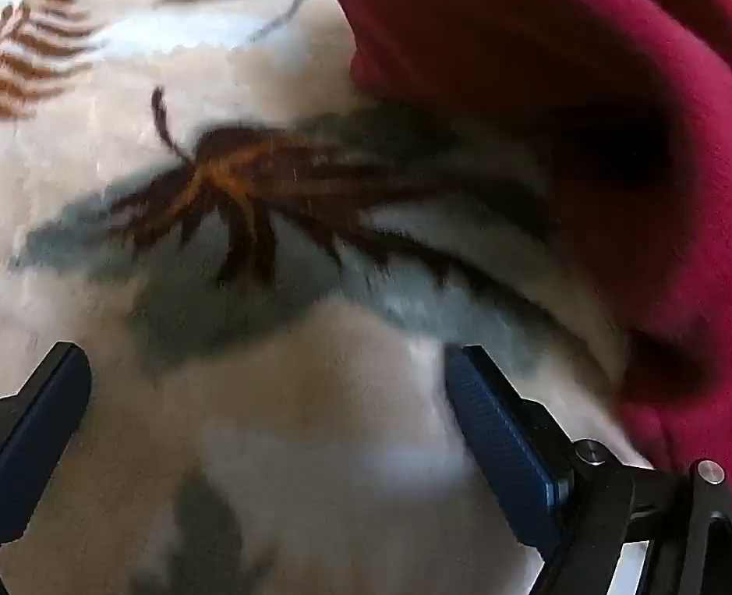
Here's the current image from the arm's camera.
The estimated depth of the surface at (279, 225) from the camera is 12 centimeters.
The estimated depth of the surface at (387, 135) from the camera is 14 centimeters.
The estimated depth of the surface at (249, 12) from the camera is 16 centimeters.
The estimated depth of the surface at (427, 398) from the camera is 11 centimeters.
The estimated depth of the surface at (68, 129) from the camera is 12 centimeters.
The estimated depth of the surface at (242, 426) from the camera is 10 centimeters.
